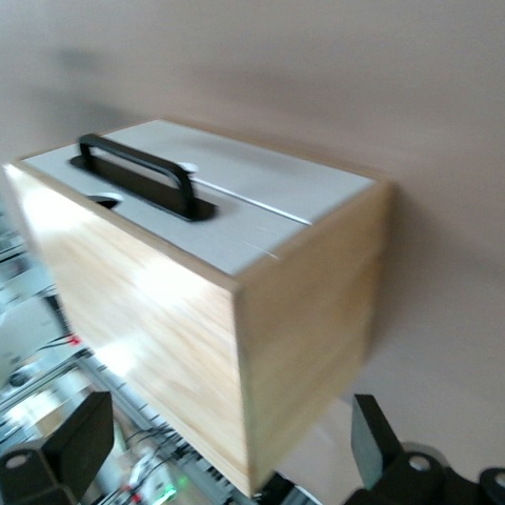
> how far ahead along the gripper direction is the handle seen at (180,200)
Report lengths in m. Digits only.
0.179
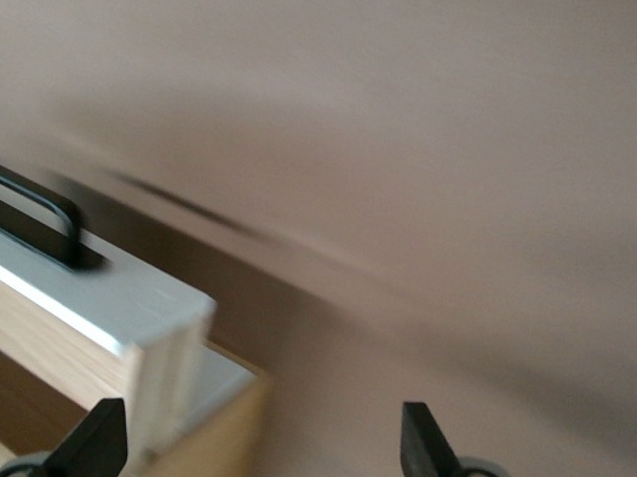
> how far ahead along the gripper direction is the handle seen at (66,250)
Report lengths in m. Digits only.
0.150
